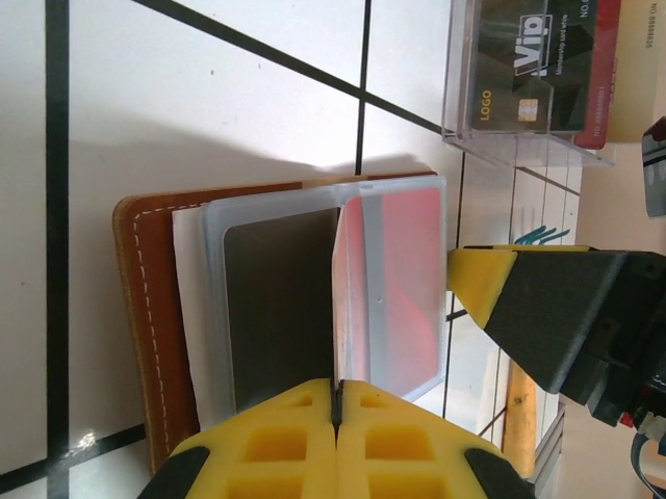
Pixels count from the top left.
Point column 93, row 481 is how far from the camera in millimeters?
90 mm

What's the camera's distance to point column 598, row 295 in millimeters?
150 mm

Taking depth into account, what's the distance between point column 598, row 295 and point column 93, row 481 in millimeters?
166 mm

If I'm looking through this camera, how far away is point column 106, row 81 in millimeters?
85 mm

